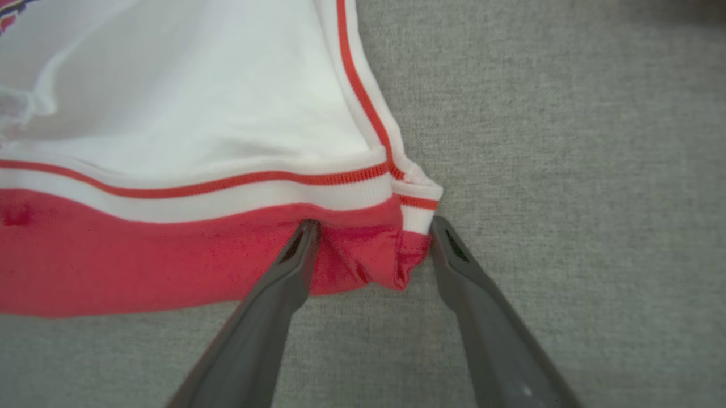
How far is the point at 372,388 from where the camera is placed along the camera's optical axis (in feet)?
0.300

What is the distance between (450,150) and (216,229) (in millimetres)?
89

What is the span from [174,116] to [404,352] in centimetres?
12.4

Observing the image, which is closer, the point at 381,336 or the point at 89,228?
the point at 381,336

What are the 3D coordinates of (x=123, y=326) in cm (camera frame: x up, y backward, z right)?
(-5.1, -11.2, -9.9)

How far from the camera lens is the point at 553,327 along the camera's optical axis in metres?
0.084

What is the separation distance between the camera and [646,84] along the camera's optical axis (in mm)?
88

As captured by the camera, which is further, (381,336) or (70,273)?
(70,273)

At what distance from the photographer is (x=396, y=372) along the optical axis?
9.1 cm

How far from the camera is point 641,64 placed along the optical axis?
0.089 meters

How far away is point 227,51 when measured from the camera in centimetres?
11.3

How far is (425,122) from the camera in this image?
99 millimetres

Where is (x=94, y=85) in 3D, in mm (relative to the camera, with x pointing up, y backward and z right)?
(53, -120, -120)

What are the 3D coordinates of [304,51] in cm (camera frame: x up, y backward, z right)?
(5.8, -10.5, -2.2)

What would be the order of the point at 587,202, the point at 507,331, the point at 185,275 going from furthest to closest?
the point at 185,275 > the point at 587,202 > the point at 507,331

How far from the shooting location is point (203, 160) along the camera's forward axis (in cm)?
10.2

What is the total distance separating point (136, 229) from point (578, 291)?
16.0 cm

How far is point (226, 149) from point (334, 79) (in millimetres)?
47

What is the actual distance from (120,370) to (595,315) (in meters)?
0.176

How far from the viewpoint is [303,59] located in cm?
10.5

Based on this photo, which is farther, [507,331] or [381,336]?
[381,336]

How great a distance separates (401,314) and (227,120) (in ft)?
0.307

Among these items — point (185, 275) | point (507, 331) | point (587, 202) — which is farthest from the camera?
point (185, 275)
